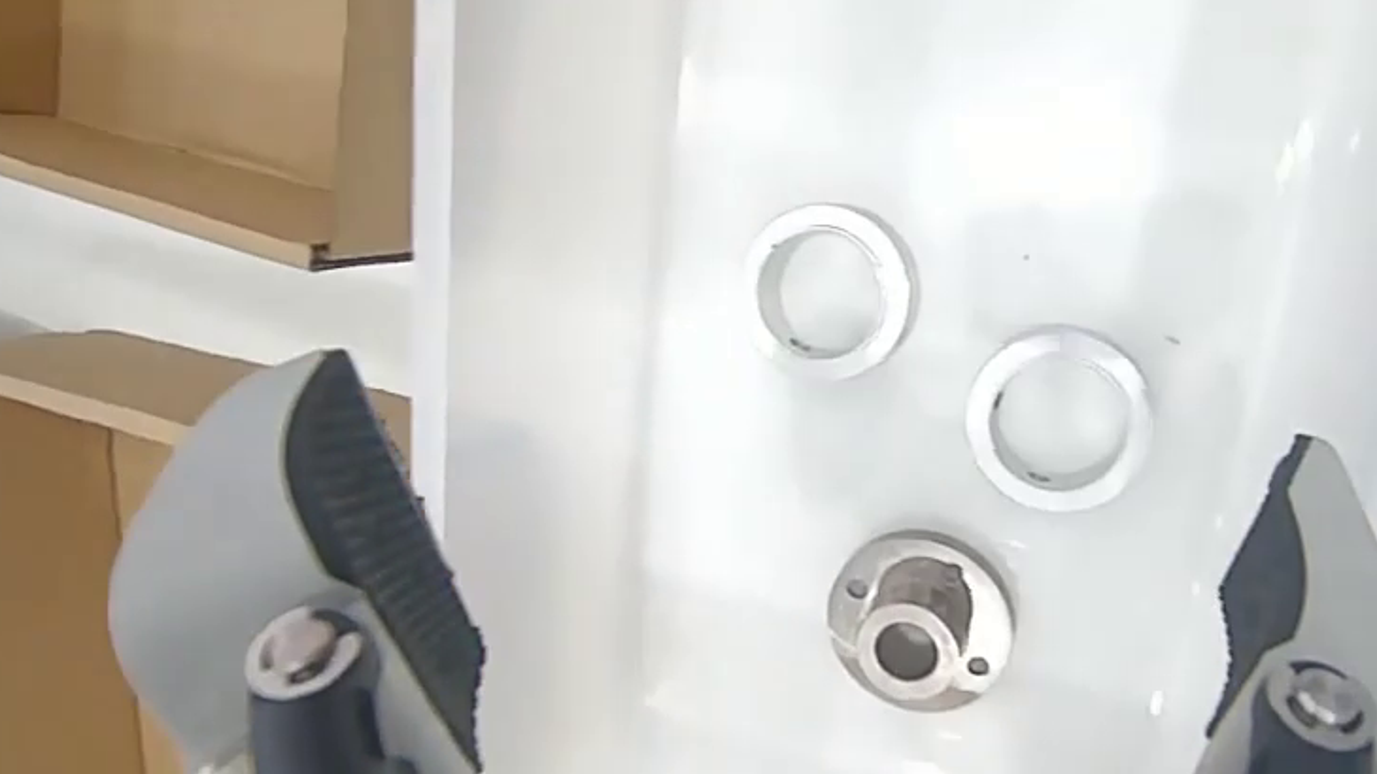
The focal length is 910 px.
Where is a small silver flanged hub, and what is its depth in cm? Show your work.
Location: (918, 614)
Opposite edges: (828, 622), (1013, 622)
Apparent span = 1013 − 828 = 185 px
True span ≈ 5.5 cm
Distance = focal length × true span / apparent span = 910 × 5.5 / 185 = 27.1 cm
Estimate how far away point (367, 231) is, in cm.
24.5
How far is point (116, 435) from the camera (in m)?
0.362
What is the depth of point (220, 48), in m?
0.310
